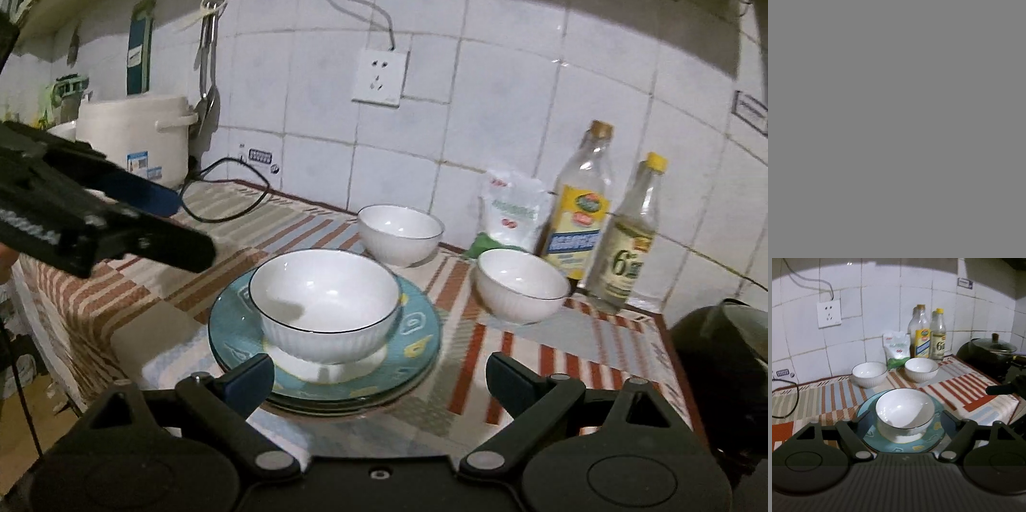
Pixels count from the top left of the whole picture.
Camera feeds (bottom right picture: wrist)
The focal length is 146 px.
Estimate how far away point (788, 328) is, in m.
0.369
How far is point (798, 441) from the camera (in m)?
0.060
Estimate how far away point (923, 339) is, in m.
0.572
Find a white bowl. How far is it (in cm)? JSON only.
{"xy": [904, 409], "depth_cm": 31.5}
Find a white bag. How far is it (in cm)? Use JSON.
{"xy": [897, 346], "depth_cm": 57.8}
